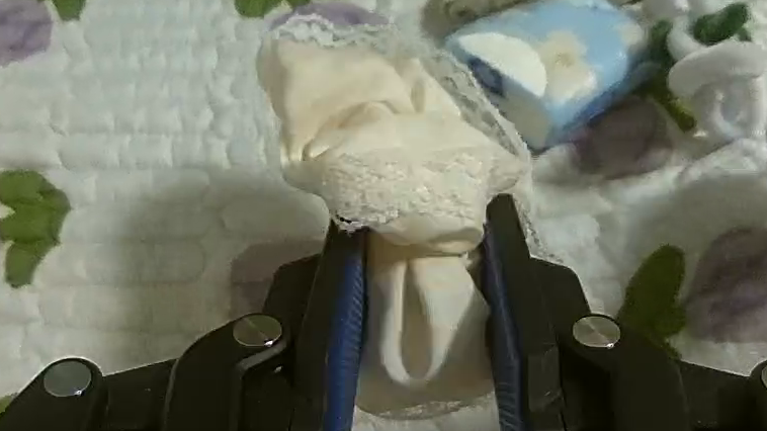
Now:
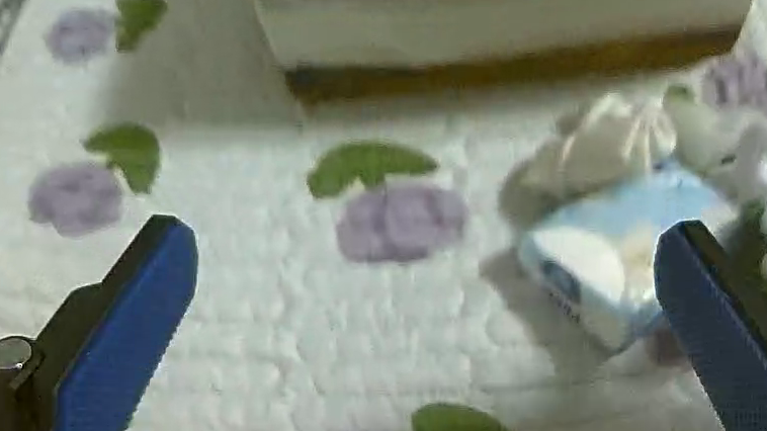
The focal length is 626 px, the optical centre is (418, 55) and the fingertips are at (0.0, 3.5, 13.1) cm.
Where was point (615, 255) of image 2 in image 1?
[537, 56]
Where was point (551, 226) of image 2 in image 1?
[474, 31]
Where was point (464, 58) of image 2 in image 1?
out of view
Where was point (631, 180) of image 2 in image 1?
out of view
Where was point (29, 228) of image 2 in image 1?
out of view
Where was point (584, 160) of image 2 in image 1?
out of view
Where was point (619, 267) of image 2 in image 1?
[541, 66]
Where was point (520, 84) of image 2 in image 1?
out of view
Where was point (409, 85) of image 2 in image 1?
out of view
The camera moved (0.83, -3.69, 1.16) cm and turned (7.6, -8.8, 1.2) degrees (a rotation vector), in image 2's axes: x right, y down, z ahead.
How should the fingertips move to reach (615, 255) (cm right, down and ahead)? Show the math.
Match in image 1: (537, 56)
Lens distortion: too large to triangulate
Estimated depth ≈ 18.3 cm
Right of the camera ≈ 6.2 cm
Down from the camera ≈ 6.3 cm
From the fingertips = (right, down, depth) − fingertips = (6.2, 6.3, 18.3) − (0.0, 3.5, 13.1) = (6.2, 2.8, 5.2) cm
Between the fingers? no
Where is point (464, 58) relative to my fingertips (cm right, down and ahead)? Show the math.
Match in image 1: out of view, so can't triangulate
Estimated depth ≈ 25.0 cm
Right of the camera = (x − centre x) × depth / focal length = (464 − 418) × 25.0 / 626 = 1.8 cm
Down from the camera = (y − centre y) × depth / focal length = (58 − 55) × 25.0 / 626 = 0.1 cm
From the fingertips = (right, down, depth) − fingertips = (1.8, 0.1, 25.0) − (0.0, 3.5, 13.1) = (1.8, -3.4, 11.9) cm
Between the fingers? no
